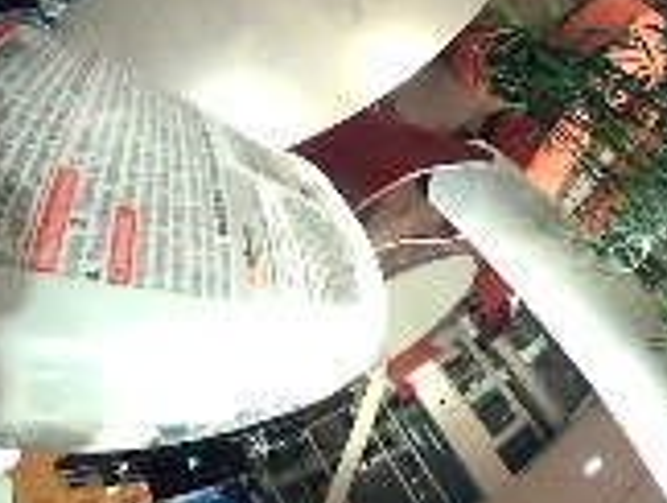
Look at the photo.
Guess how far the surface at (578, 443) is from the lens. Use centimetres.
296.2 centimetres
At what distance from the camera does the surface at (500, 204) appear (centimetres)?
139.4 centimetres
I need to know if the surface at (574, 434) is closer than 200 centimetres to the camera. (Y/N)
N
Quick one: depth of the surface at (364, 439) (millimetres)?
3495 millimetres
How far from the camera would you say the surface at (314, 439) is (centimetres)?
407.5 centimetres
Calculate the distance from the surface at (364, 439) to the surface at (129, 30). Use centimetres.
418.4 centimetres
